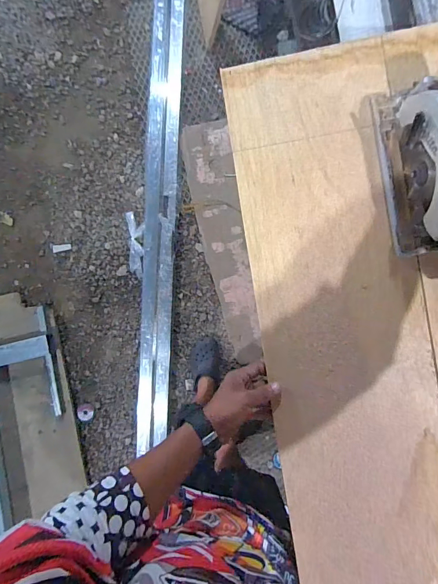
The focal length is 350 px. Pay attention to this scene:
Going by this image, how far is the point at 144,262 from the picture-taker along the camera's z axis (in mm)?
1330

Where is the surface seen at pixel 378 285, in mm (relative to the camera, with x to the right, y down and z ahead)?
(241, -10, 532)

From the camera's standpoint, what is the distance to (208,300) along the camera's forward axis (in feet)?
4.48

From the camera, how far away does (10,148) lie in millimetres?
1322

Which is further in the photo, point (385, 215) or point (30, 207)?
point (30, 207)

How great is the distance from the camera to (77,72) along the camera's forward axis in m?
1.42

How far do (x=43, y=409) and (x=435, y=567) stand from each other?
4.180 ft

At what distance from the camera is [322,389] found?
54.1cm

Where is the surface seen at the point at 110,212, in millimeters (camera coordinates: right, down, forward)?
(-425, -311, 1381)

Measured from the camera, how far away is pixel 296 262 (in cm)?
54.2

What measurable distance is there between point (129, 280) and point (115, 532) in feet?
3.65

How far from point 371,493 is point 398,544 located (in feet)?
0.28

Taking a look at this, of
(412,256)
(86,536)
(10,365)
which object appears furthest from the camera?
(10,365)

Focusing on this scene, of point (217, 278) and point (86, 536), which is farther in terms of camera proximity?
point (217, 278)

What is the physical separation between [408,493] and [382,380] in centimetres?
17.5

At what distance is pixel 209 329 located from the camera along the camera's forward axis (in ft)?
4.48

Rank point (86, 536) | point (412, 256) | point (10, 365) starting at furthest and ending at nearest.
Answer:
1. point (10, 365)
2. point (412, 256)
3. point (86, 536)

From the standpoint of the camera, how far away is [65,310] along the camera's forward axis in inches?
52.62

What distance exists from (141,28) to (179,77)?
242 millimetres

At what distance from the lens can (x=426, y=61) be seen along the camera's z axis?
1.717ft

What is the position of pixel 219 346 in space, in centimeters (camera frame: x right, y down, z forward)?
(0.1, 20.9, 135.5)

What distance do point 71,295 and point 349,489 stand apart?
1.14m

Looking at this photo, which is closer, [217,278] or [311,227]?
[311,227]
